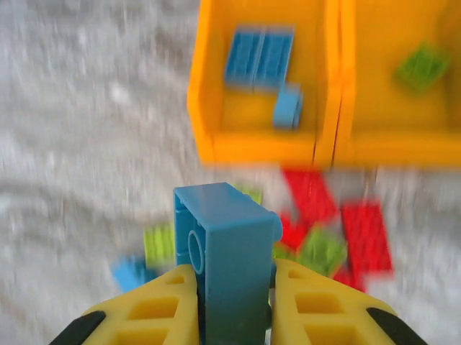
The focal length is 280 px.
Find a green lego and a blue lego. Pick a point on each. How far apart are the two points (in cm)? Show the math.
Green lego: at (423, 66), depth ≈ 25.6 cm
Blue lego: at (230, 241), depth ≈ 6.9 cm
Gap in the image plane ≈ 21.1 cm
Depth gap = 25.6 − 6.9 = 18.7 cm
Distance = √(gap in the image plane² + depth gap²) = √(21.1² + 18.7²) = 28.2 cm
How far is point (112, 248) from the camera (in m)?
0.297
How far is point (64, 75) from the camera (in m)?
0.364
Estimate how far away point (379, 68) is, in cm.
28.5
